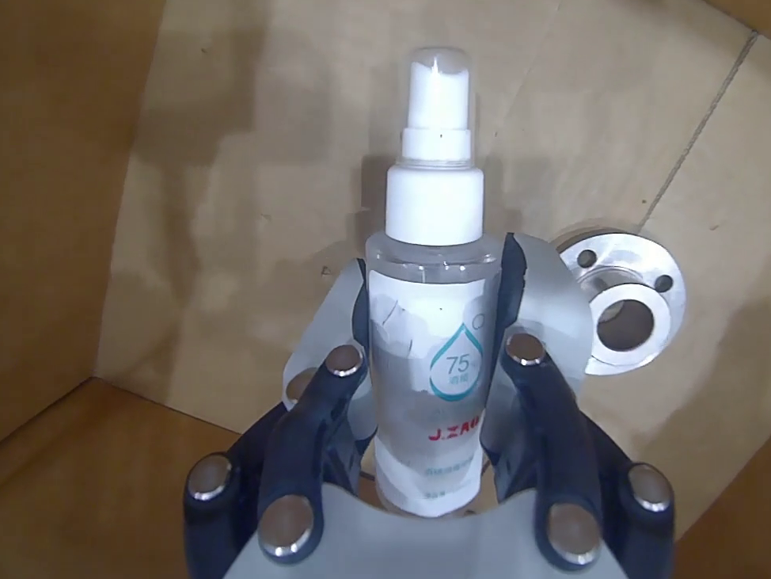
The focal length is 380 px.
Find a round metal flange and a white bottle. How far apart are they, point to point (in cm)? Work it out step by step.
Round metal flange: pixel (630, 281), depth ≈ 13.0 cm
White bottle: pixel (433, 266), depth ≈ 9.4 cm
Difference in the image plane ≈ 6.9 cm
Depth difference = 13.0 - 9.4 = 3.6 cm
Total distance = √(difference in the image plane² + depth difference²) = √(6.9² + 3.6²) = 7.8 cm
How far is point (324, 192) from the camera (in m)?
0.133
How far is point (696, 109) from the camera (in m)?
0.123
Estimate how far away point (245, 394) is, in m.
0.159
